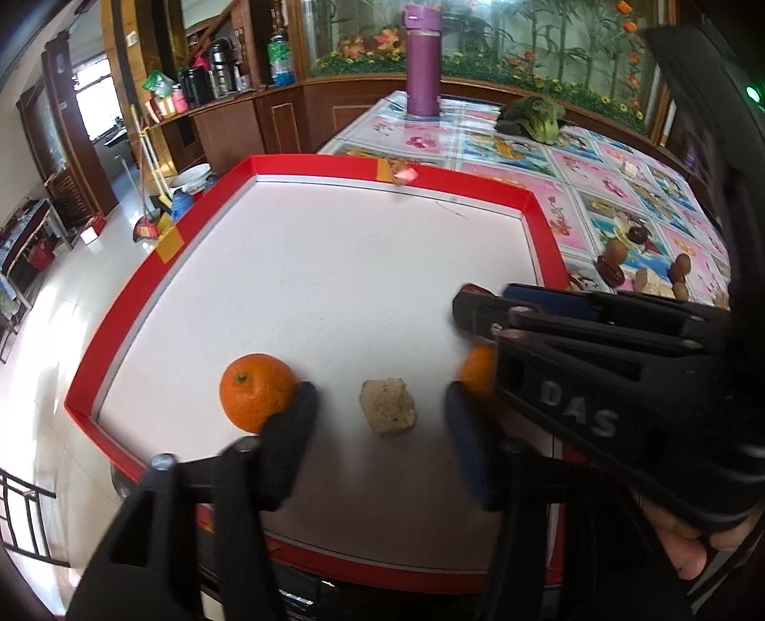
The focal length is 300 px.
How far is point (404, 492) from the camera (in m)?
0.105
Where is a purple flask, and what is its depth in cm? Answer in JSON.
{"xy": [429, 91], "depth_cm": 40.4}
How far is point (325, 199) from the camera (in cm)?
23.0
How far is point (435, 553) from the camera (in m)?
0.088
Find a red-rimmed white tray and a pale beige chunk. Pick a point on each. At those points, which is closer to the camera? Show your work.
Red-rimmed white tray: pixel (314, 263), depth ≈ 18.2 cm
Pale beige chunk: pixel (386, 401), depth ≈ 11.5 cm
Compare the depths: 11.5 < 18.2
Answer: pale beige chunk
